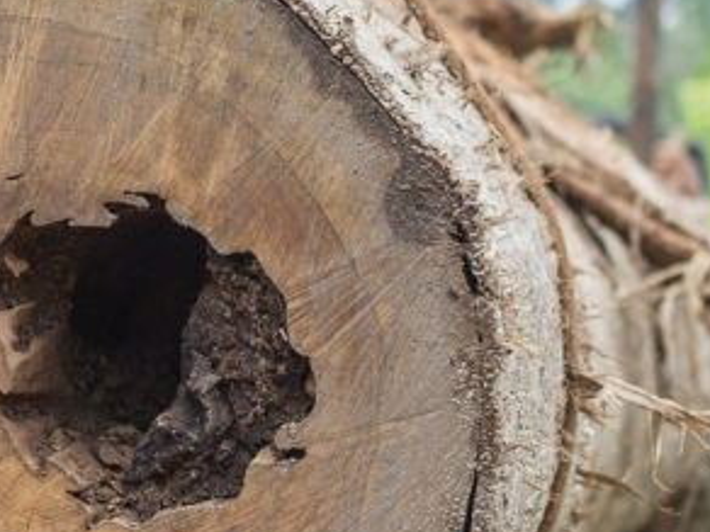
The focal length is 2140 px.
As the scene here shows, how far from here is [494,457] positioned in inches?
73.2

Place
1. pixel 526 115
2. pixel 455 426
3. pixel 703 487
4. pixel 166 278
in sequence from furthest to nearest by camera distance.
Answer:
1. pixel 703 487
2. pixel 526 115
3. pixel 166 278
4. pixel 455 426

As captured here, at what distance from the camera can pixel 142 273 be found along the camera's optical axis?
2202mm

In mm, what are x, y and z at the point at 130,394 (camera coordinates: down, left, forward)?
(130, 228, 2164)

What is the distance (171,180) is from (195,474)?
29 centimetres

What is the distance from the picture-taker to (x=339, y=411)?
190 cm

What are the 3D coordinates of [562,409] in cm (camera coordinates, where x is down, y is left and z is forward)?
(14, -20, 205)

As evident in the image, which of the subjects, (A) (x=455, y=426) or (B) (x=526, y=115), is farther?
(B) (x=526, y=115)

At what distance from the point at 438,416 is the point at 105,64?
0.44m

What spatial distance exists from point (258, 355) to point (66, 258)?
220 mm

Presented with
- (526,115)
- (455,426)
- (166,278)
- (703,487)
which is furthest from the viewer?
(703,487)

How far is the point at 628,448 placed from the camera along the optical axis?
115 inches

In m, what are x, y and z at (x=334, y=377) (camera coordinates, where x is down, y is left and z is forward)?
(0.10, 0.02, 1.90)

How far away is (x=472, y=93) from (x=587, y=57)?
2436 millimetres

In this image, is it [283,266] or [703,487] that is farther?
[703,487]

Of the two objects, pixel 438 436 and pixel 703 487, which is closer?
pixel 438 436

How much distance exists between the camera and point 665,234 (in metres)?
3.11

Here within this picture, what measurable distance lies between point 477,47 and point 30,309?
1650 millimetres

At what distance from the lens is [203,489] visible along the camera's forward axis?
200 cm

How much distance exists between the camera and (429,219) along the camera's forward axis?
188 cm

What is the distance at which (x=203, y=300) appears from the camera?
201cm

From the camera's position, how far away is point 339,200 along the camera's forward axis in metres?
1.89

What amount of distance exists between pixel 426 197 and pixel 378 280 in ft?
0.28
